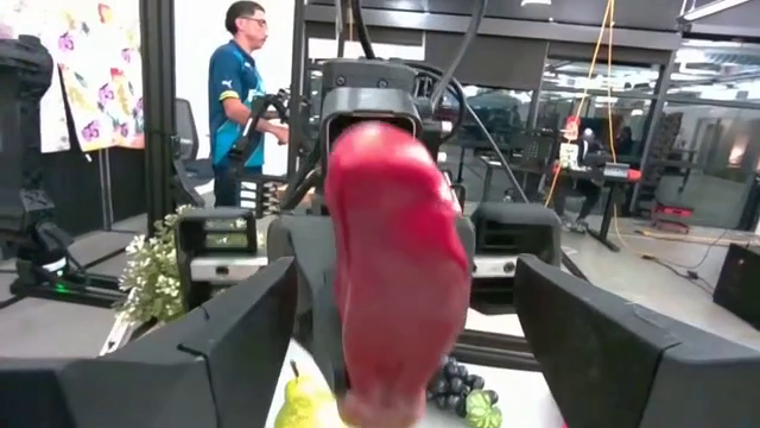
Operator: which way in the cam pic up or down so the jaws face the green pear at (310, 409)
Answer in a sentence.
Robot: The gripper, to aim squarely at the green pear at (310, 409), must move in the image down.
Operator: Would a 7.9cm advance of the TCP along its approach vector fall short of the green pear at (310, 409)? Answer yes or no.
Robot: yes
Operator: For the green pear at (310, 409), what's the left/right correction for the gripper? A rough figure will do. Answer in a sentence.
Robot: The left/right displacement of the green pear at (310, 409) relative to the tool tip is 8cm to the left.
